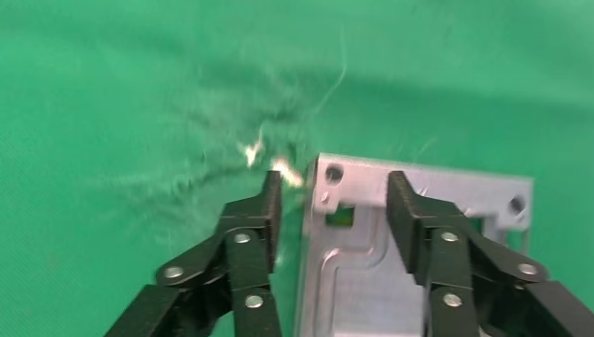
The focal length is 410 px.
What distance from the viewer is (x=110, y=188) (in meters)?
0.196

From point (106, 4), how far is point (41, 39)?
35 mm

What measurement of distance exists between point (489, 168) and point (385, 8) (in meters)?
0.108

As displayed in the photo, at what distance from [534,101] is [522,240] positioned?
0.275 feet

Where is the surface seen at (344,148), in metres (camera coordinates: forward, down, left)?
(0.217, -0.010, -0.026)

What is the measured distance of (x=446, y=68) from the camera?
0.231 meters

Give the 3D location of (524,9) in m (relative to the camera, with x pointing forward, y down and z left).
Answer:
(0.244, -0.097, -0.139)

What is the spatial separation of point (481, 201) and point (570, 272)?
0.088 meters

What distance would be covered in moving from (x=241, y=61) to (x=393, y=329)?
161 mm

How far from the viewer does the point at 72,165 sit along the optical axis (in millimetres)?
194

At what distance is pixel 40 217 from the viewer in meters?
0.189

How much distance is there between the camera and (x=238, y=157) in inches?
8.19

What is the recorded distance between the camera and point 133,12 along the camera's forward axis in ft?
0.681

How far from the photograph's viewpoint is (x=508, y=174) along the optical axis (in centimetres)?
22.9

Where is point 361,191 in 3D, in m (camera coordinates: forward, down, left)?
(0.196, 0.011, -0.031)

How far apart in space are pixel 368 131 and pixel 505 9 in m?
0.118

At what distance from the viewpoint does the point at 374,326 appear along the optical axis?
0.682 ft

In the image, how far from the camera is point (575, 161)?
0.780 feet
